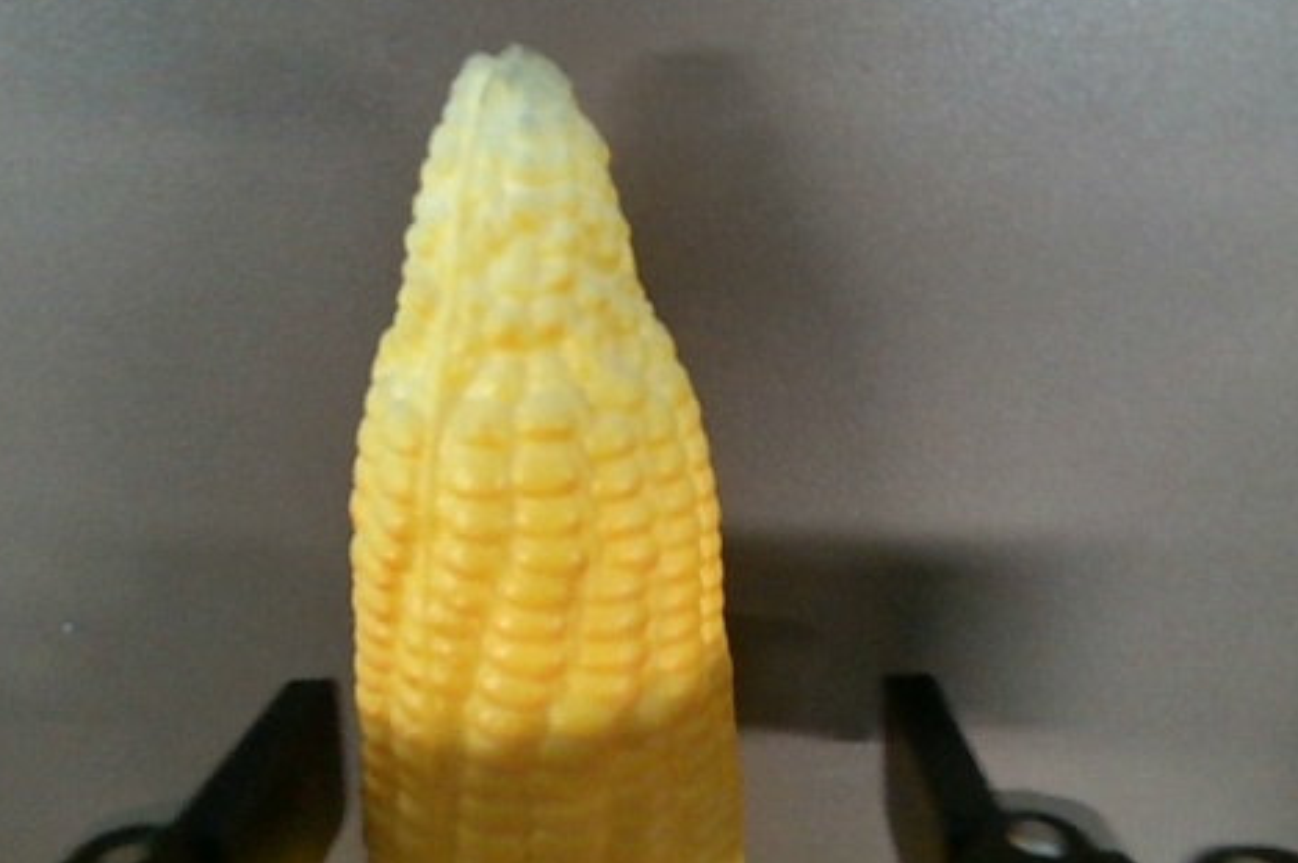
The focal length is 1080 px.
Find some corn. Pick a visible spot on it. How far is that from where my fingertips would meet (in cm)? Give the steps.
Where the fingertips would meet: at (614, 706), depth ≈ 16.4 cm
Corn: at (546, 673), depth ≈ 11.2 cm
Ahead = object depth - fingertip depth = 11.2 - 16.4 = -5.2 cm
Right of the fingertips ≈ -0.4 cm
Down from the fingertips ≈ -2.2 cm
Straight-line distance = sqrt(ahead^2 + right^2 + down^2) = sqrt((-5.2)^2 + (-0.4)^2 + (-2.2)^2) = 5.7 cm
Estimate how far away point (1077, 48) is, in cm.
12.7
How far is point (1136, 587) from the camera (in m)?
0.150
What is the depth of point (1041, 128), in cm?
13.1
